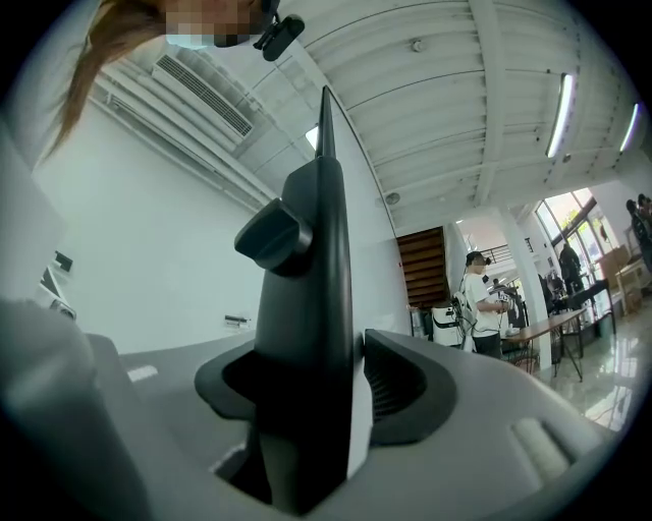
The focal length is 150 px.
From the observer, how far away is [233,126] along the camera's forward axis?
1.005 meters

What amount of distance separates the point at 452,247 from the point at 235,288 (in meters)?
3.436

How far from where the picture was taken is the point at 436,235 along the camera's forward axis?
8.723ft

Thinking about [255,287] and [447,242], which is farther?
[447,242]

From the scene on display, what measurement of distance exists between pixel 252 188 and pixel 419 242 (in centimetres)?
304.0

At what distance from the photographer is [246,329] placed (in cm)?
146.6

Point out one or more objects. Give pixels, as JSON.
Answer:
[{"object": "round black knob", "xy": [272, 236]}]

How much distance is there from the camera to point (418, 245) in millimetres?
2816

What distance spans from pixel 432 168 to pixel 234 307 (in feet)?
9.329

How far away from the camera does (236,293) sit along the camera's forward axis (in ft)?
4.920

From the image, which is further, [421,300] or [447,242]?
[421,300]

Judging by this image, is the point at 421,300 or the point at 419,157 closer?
the point at 419,157

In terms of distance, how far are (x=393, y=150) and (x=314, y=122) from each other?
89.9 cm

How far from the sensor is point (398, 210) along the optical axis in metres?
2.347

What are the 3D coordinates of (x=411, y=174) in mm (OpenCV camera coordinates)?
(1110, -1059, 1684)

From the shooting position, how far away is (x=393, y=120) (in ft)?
3.685

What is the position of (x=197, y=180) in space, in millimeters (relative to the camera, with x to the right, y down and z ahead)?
(-1419, -849, 1312)

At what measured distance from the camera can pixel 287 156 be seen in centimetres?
154.3
